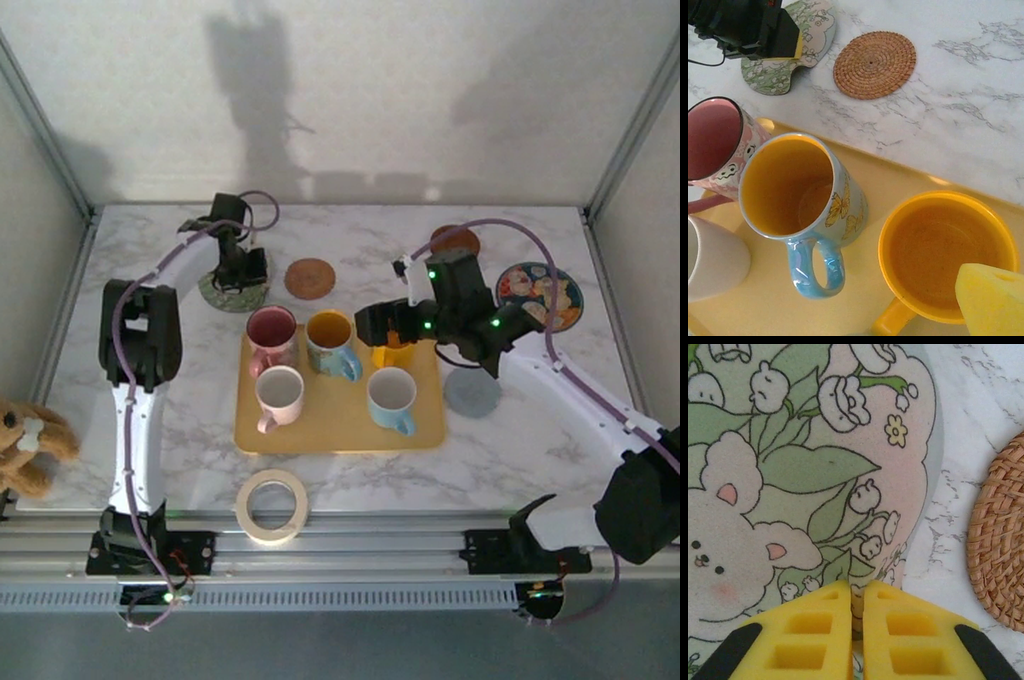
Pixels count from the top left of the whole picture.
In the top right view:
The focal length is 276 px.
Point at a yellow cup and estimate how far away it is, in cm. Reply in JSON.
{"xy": [945, 252], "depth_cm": 25.1}
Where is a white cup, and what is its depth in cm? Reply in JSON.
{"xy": [700, 255], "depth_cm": 23.2}
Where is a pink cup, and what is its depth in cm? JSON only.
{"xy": [707, 140], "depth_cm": 29.1}
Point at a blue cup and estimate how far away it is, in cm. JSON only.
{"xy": [794, 185], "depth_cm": 29.5}
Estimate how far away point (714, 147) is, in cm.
29.7
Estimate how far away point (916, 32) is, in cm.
35.7
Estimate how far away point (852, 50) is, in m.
0.380
